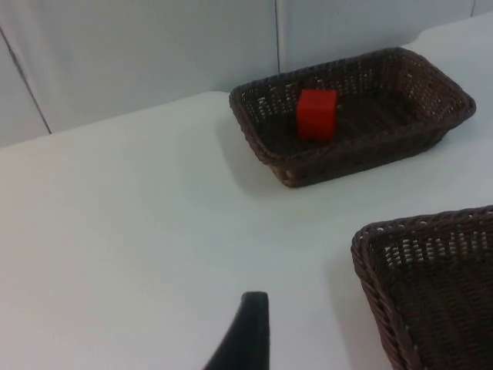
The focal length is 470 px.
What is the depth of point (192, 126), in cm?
74.4
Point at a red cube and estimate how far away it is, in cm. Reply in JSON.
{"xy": [317, 104], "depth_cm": 63.1}
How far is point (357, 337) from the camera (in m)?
0.467
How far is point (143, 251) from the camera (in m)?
0.569
